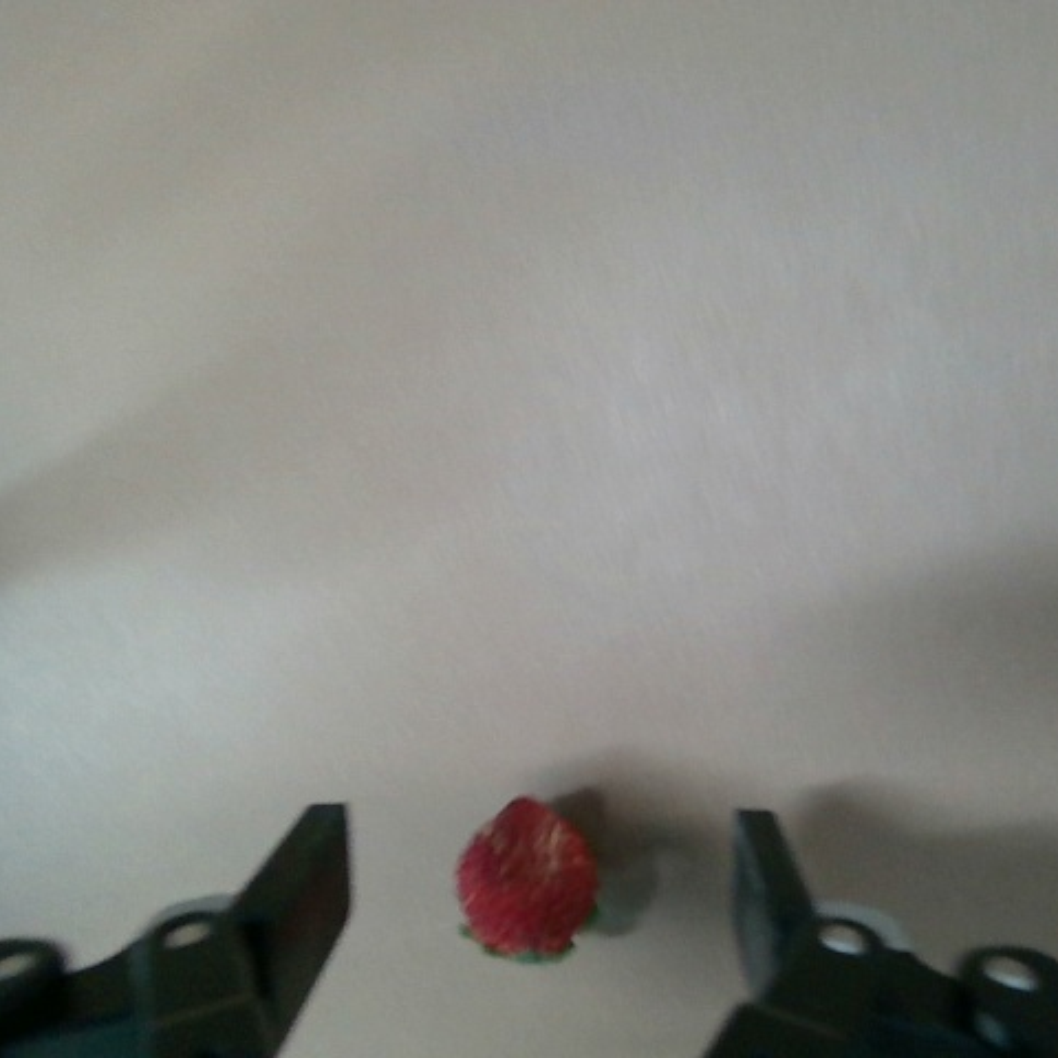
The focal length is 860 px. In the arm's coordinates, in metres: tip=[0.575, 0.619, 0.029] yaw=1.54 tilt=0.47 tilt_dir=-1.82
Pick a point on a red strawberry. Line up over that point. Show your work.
Red strawberry: pixel (525, 871)
Where the gripper would land: (584, 815)
Gap right in the image ≈ -0.007 m
Gap up in the image ≈ -0.009 m
Image right, in the arm's axes = (cos(yaw), sin(yaw)) = (cos(1.54), sin(1.54)) = (0.031, 1.000)
Image up, in the arm's axes = (-sin(yaw), cos(yaw)) = (-1.000, 0.031)
Move = gap right · image right + gap up · image up = -0.007 · (0.031, 1.000) + (-0.009) · (-1.000, 0.031) = (0.009, -0.007) m
Goal = tip + move = (0.575, 0.619) + (0.009, -0.007) = (0.584, 0.612) m
Distance to move = √(0.009² + (-0.007)²) = 0.011 m
Lined up before moving (within 0.02 m)? 0.011 < 0.02, so yes
